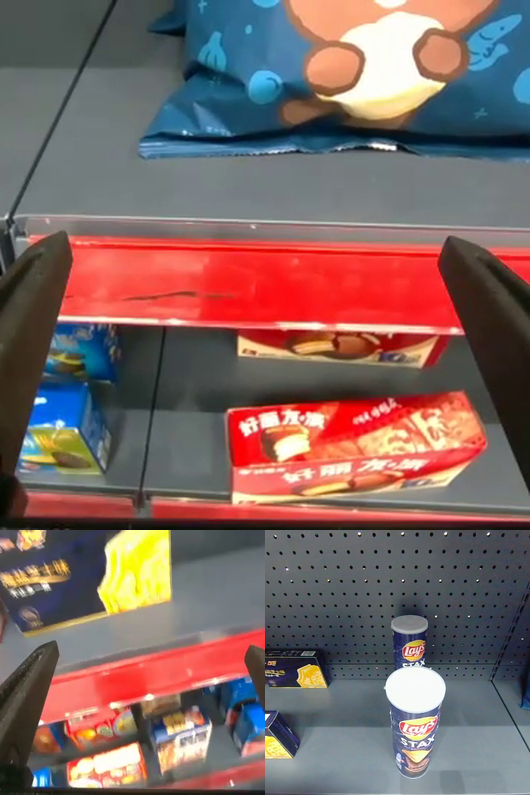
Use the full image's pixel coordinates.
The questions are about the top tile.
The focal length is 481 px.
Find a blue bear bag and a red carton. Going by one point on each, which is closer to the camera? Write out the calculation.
Blue bear bag: pixel (359, 66), depth ≈ 19.8 cm
Red carton: pixel (352, 435), depth ≈ 46.3 cm
Compare the depths: 19.8 < 46.3
Closer: blue bear bag
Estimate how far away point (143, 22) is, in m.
0.325
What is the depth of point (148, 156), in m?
0.236
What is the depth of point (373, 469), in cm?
47.1
